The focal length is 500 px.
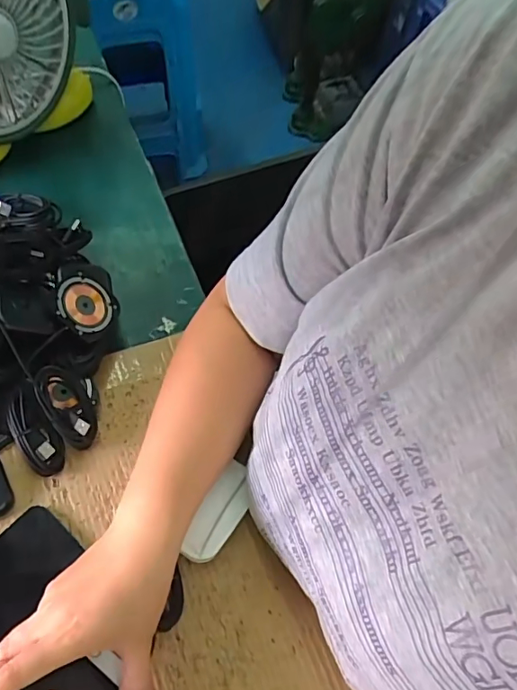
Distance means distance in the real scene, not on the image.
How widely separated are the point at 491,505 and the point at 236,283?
246mm

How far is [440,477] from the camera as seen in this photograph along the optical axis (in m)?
0.267

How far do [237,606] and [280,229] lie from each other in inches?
11.28

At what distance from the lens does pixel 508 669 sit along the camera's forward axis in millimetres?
222

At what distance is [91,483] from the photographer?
16.03 inches

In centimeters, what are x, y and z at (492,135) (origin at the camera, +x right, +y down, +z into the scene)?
(9.5, -8.5, 26.7)

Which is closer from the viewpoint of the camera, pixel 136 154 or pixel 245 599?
pixel 245 599

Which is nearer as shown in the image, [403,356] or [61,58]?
[403,356]

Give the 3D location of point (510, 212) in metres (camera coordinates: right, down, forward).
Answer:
(0.098, -0.049, 0.248)

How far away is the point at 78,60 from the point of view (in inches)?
26.81

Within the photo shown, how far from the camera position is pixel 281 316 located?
15.56 inches

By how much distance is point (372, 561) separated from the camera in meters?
0.281

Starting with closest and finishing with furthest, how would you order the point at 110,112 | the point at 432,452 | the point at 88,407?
the point at 432,452, the point at 88,407, the point at 110,112

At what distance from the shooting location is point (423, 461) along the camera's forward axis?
0.894 feet

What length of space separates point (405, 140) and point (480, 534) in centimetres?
19.3

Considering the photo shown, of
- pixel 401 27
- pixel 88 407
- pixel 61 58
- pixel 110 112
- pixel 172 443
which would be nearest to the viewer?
pixel 172 443

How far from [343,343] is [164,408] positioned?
154mm

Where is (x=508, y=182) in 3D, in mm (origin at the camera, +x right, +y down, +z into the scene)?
(97, -61, 250)

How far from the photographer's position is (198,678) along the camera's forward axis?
0.338m

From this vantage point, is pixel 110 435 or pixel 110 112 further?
pixel 110 112

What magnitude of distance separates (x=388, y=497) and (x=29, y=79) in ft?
2.097

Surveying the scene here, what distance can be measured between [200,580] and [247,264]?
0.255 meters

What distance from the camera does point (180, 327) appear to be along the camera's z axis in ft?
1.701
